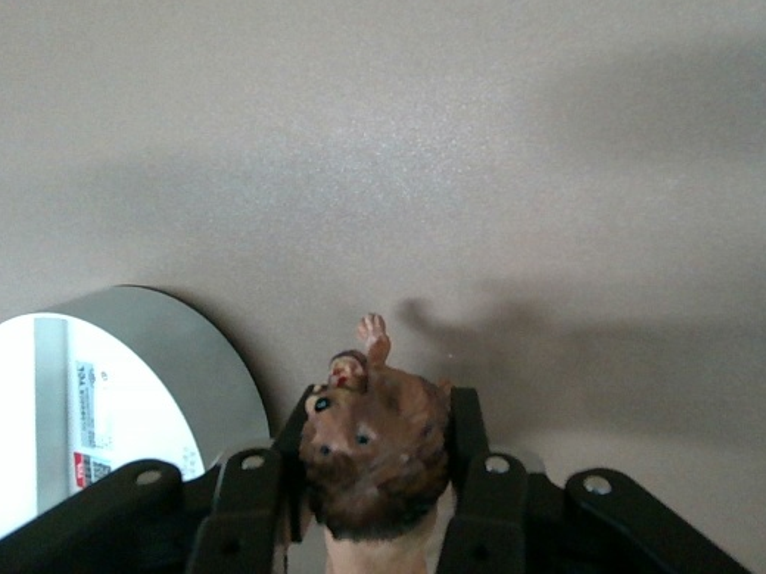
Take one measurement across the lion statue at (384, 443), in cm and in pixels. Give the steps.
Physical size ≈ 3.0 cm
Endpoints: (301, 444), (446, 443)
Apparent size = √((446 − 301)² + (444 − 443)²) = 145 px
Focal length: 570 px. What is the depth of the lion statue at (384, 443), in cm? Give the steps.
Depth = focal length × physical size ÷ apparent size = 570 × 3.0 ÷ 145 = 11.8 cm
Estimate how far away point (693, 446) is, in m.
0.171
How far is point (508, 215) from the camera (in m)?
0.177
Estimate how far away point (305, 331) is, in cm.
20.5
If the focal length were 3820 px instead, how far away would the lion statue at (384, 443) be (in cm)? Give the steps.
Depth = focal length × physical size ÷ apparent size = 3820 × 3.0 ÷ 145 = 79.0 cm
